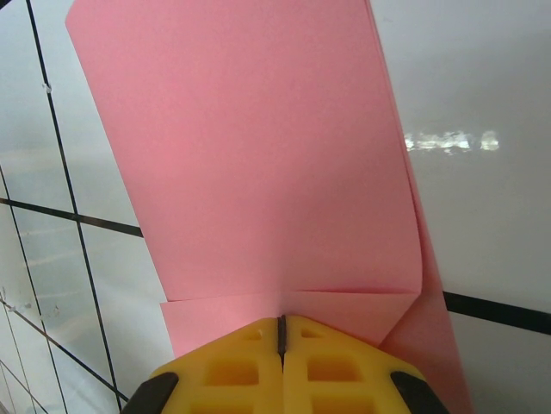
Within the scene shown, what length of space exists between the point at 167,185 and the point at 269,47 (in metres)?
0.057

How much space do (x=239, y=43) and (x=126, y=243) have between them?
9.5cm

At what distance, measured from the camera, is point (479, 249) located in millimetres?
61

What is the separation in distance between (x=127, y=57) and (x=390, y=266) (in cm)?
10.1

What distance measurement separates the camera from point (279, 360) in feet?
0.221

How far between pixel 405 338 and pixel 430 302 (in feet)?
0.037

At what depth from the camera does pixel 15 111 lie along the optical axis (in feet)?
0.586

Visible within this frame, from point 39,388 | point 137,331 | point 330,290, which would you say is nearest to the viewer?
point 330,290

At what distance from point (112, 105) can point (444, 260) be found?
117 millimetres

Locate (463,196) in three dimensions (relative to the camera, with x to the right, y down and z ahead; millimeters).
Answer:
(34, -3, 60)

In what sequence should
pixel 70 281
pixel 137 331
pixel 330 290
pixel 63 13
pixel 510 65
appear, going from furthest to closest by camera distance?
pixel 70 281 > pixel 137 331 > pixel 63 13 > pixel 330 290 > pixel 510 65

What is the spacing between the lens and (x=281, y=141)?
0.266ft

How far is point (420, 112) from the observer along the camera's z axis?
61 millimetres

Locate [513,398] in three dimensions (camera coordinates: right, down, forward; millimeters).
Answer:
(45, 35, 64)

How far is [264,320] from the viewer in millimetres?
87

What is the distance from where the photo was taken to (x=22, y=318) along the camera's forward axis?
27.7 centimetres

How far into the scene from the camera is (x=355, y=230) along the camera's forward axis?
0.074 meters

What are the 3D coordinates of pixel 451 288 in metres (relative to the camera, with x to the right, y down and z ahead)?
(0.034, 0.015, 0.066)

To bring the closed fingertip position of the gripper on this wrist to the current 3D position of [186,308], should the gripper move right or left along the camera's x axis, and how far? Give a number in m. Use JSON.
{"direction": "left", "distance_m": 0.034}

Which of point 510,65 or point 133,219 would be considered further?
point 133,219

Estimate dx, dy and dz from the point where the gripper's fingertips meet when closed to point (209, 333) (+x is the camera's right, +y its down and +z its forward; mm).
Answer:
(-25, 8, 25)

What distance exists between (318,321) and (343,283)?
1.4cm

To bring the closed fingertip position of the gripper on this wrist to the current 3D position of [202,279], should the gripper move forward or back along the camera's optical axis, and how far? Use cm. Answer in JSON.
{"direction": "forward", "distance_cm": 1.9}

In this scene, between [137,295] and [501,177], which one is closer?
[501,177]

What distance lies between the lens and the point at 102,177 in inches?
5.44

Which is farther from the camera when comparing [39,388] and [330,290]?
[39,388]

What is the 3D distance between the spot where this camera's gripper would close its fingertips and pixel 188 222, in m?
0.046
